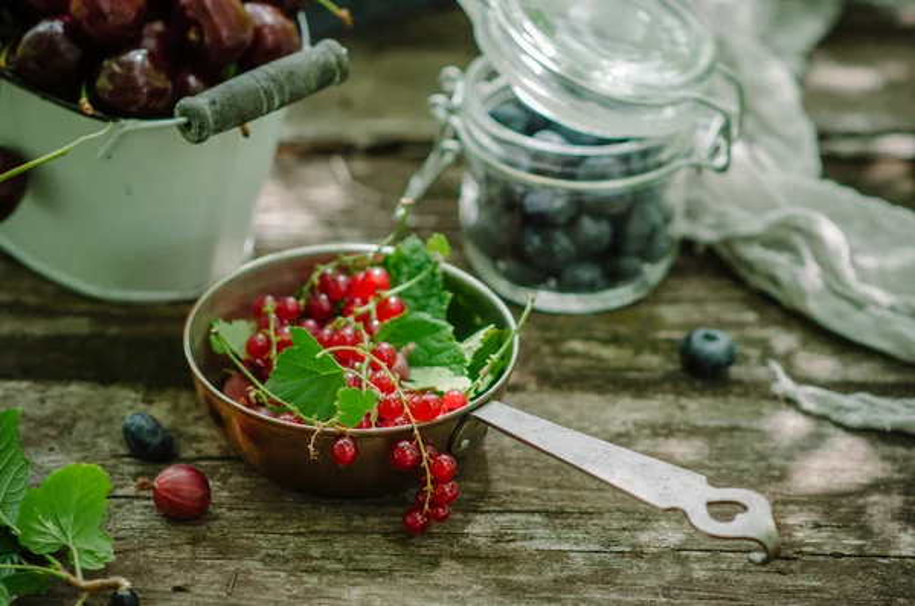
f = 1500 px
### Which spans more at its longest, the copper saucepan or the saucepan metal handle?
copper saucepan

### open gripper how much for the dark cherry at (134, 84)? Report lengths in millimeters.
24

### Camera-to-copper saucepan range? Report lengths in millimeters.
427

